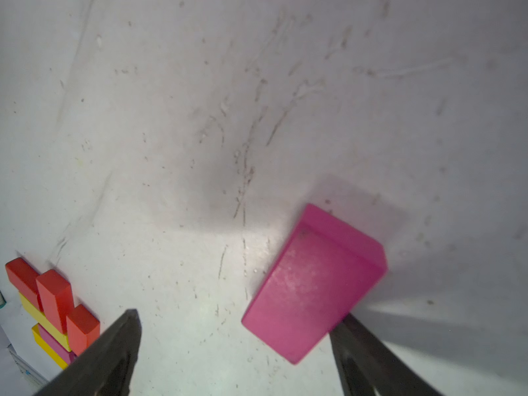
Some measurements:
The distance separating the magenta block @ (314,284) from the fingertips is 3.9 centimeters.
